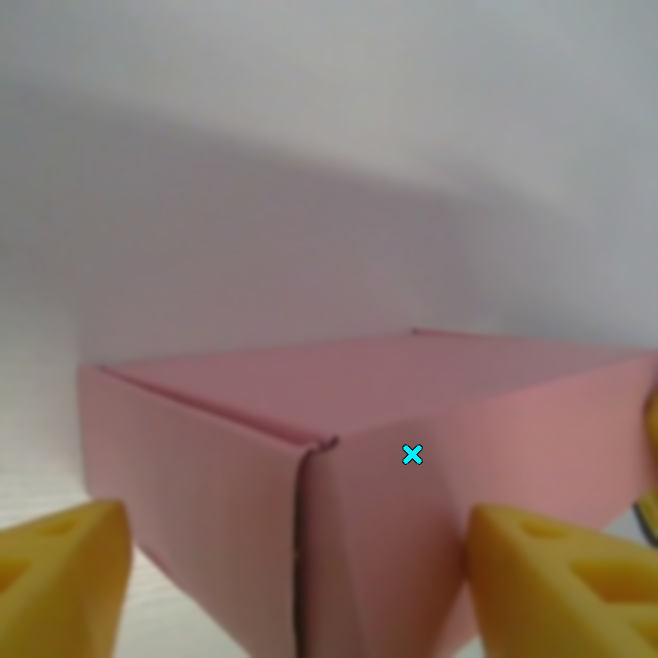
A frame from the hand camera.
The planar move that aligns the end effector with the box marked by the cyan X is 2 cm right and 1 cm up.
